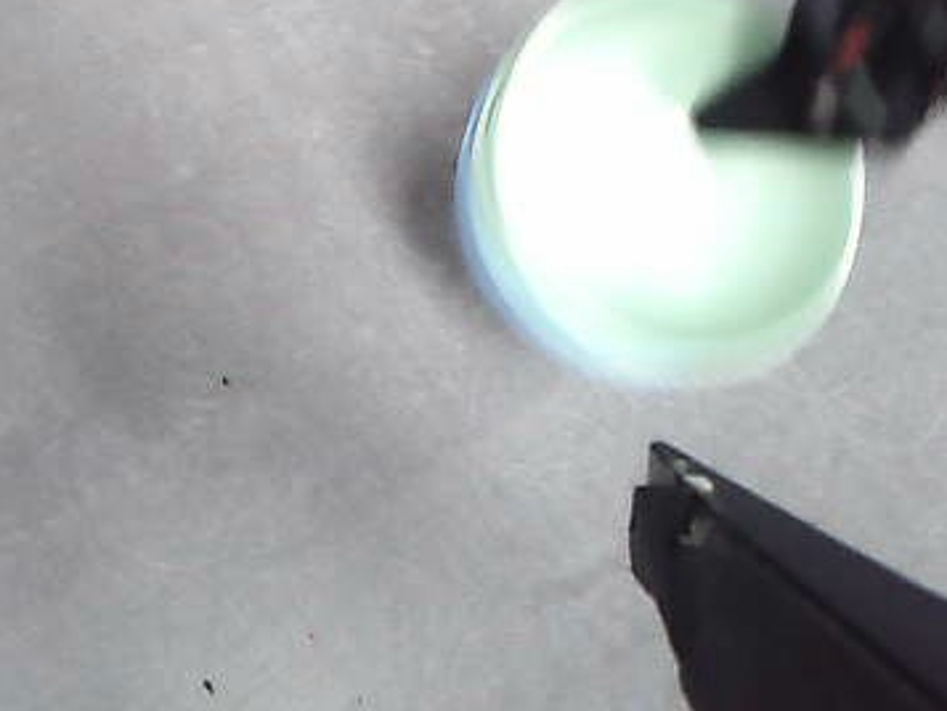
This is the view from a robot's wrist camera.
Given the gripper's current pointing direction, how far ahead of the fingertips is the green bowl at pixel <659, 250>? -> 29.9 centimeters
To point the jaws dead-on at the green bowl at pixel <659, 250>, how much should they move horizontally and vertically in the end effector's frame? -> Right 12.8 centimeters, down 8.5 centimeters
